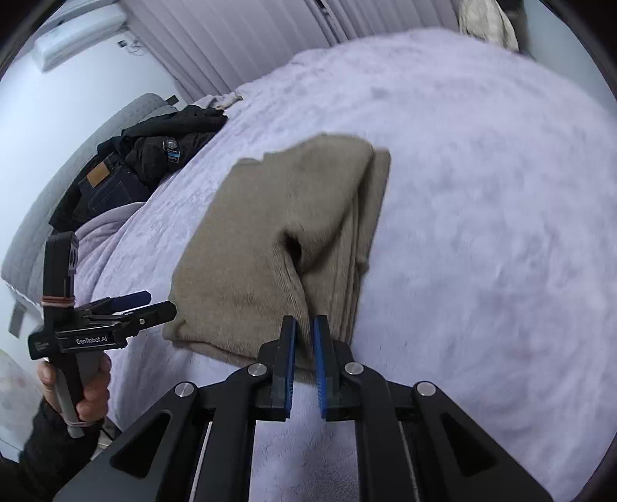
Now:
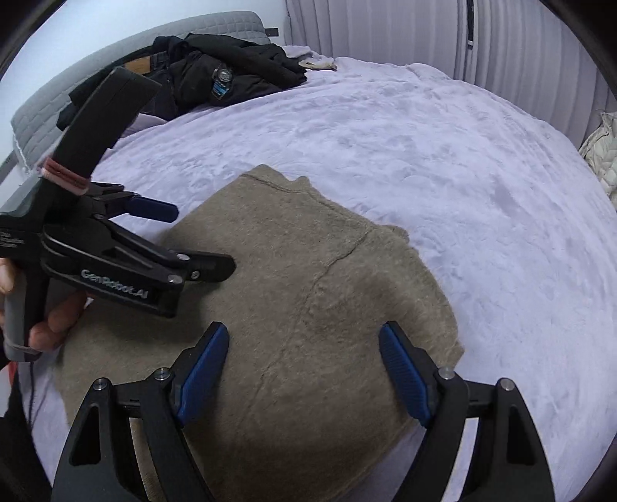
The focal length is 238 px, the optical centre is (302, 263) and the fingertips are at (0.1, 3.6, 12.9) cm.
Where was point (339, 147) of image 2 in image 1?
[278, 134]
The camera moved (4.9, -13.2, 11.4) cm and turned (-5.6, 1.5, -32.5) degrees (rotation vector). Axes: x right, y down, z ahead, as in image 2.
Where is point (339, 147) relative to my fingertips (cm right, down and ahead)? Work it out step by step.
In image 1: (278, 134)
Lens distortion: too large to triangulate
Depth by eye ~ 27.5 cm
Right of the camera ~ 4.8 cm
Down from the camera ~ -14.8 cm
Offset = (right, down, depth) - fingertips = (4.8, -14.8, 27.5) - (0.1, 3.6, 12.9) = (4.7, -18.4, 14.6) cm
Between the fingers? no
